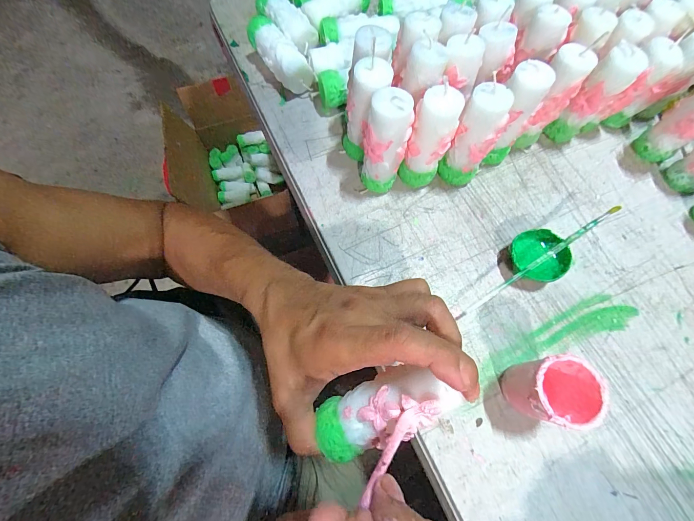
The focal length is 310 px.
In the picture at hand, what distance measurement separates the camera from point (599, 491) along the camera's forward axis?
257 mm

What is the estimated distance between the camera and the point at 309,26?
0.412 m

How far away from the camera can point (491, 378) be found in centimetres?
28.7

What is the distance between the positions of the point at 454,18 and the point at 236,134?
107.1 centimetres

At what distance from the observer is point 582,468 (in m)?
0.262

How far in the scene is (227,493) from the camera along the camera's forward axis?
0.274 meters

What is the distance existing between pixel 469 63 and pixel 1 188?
39.8 cm

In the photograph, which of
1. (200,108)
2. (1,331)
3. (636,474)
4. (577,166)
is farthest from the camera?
(200,108)

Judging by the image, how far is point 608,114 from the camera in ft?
1.225

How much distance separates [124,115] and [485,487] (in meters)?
1.866

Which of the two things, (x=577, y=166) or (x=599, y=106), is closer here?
(x=599, y=106)

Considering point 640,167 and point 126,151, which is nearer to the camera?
point 640,167

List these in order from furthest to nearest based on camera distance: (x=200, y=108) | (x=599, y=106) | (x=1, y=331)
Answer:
(x=200, y=108) → (x=599, y=106) → (x=1, y=331)

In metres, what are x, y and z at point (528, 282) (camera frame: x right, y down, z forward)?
(0.189, 0.023, 0.321)

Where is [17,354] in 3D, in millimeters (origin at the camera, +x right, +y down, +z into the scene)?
(-187, 53, 176)

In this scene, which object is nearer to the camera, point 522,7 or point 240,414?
point 240,414

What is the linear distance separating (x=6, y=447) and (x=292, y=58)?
0.437 m

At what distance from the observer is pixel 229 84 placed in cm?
109.6

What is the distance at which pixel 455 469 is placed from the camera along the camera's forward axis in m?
0.262

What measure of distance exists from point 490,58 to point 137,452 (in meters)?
0.459

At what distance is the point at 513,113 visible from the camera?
301mm

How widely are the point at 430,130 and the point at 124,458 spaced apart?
35.5 cm

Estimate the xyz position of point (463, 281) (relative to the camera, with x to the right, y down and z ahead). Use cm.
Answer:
(12.1, 2.2, 32.1)
